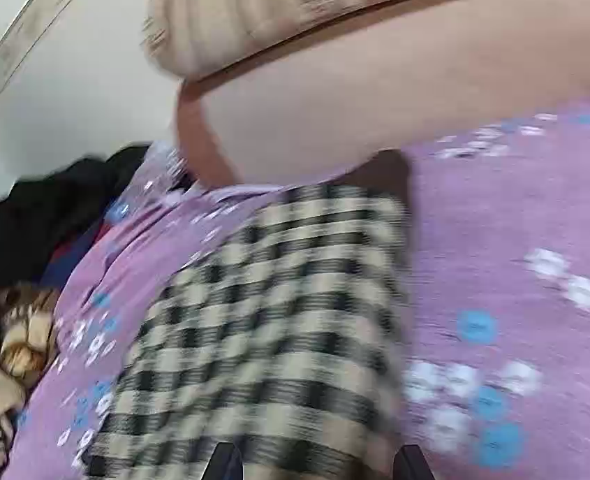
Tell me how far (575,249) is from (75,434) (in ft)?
1.60

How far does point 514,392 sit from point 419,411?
55 mm

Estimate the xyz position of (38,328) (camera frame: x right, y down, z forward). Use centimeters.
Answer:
(-40.0, 11.4, 57.6)

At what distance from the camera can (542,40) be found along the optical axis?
1.248ft

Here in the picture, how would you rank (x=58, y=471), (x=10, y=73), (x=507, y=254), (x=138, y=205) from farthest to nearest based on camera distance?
(x=10, y=73)
(x=138, y=205)
(x=58, y=471)
(x=507, y=254)

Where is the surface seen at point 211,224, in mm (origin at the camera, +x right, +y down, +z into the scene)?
(-117, -24, 600)

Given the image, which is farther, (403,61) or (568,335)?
(403,61)

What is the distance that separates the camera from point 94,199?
80.2 centimetres

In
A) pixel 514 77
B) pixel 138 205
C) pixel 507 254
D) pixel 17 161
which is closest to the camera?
pixel 507 254

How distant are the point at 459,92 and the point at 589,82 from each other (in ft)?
0.51

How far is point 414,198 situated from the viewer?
39.0 centimetres

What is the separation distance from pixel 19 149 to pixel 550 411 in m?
1.39

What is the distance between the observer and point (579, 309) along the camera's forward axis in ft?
0.70

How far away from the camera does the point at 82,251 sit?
0.73m

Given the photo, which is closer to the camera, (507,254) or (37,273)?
(507,254)

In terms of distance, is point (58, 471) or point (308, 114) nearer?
point (58, 471)

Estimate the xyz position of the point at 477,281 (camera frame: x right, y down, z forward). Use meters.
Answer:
(0.123, 0.024, 0.273)

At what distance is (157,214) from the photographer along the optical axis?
2.157ft

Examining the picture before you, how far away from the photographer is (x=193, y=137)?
24.49 inches

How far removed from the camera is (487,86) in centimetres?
43.1

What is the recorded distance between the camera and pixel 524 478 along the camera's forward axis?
161 mm

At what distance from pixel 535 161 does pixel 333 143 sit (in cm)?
25.8

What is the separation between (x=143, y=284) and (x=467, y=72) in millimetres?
477
